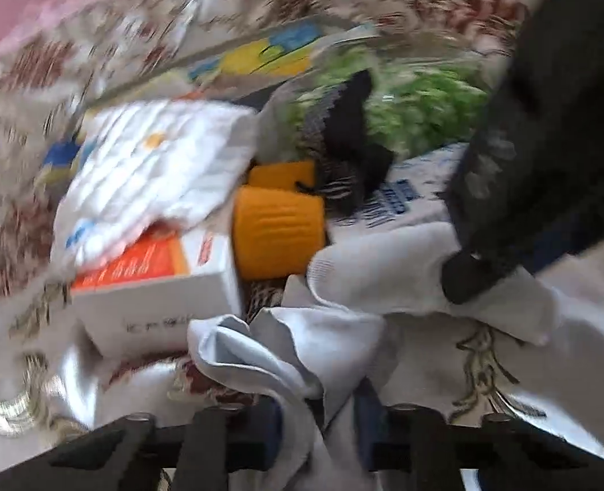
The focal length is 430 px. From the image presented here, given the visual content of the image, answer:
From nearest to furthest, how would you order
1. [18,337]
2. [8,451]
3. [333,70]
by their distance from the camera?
[8,451]
[18,337]
[333,70]

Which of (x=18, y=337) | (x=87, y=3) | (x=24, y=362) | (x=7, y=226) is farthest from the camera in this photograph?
(x=87, y=3)

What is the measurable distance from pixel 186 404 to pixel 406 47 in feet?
0.95

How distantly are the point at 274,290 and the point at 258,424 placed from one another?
11.3 centimetres

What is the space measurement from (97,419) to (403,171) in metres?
0.20

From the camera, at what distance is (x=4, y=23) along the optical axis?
0.72 metres

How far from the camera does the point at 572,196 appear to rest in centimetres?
6.8

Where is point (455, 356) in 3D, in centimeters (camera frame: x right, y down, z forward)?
(6.0, 4.2, 15.6)

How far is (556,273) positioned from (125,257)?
0.20 meters

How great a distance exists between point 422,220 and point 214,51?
1.546ft

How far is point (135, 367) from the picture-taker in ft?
0.60

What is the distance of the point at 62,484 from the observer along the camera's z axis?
0.06 metres

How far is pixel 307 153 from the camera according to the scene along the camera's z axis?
0.26 m

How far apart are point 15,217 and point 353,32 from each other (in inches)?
14.79

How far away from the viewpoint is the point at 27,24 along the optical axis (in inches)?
25.28

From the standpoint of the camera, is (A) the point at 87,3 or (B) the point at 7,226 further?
(A) the point at 87,3

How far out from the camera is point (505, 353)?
150mm

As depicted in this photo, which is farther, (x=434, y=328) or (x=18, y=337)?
(x=18, y=337)

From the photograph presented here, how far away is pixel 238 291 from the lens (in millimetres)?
196

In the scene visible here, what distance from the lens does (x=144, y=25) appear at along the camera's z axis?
603 millimetres

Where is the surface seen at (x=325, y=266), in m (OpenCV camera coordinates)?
(0.009, 0.008, 0.166)

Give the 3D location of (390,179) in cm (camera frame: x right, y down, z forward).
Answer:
(4.6, -3.5, 21.9)
